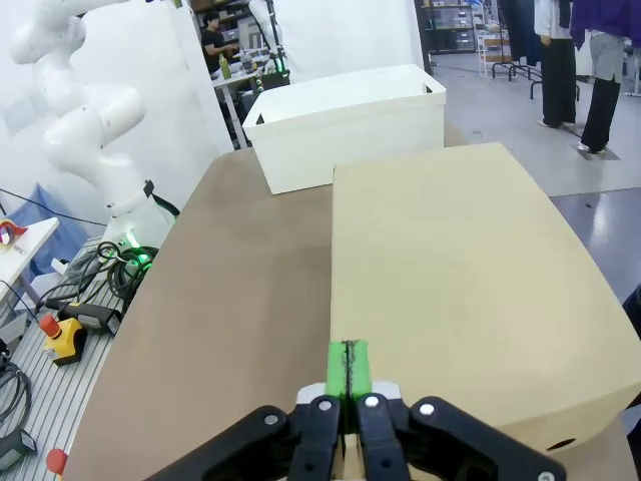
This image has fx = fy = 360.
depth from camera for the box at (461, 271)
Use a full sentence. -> The box at (461, 271) has a depth from the camera of 263 millimeters.
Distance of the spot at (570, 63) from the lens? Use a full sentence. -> From the lens, the spot at (570, 63) is about 2171 millimeters away.
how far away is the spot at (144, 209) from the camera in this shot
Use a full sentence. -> The distance from the camera to the spot at (144, 209) is 780 millimeters.
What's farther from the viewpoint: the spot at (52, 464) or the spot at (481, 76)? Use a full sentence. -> Of the spot at (52, 464) and the spot at (481, 76), the more distant from the viewpoint is the spot at (481, 76).
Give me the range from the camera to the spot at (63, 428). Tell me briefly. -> The scene depth at the spot at (63, 428) is 479 millimeters.
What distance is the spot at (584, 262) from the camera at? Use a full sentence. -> The spot at (584, 262) has a depth from the camera of 233 millimeters.
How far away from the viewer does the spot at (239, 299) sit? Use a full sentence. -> The distance between the lens and the spot at (239, 299) is 473 millimeters.
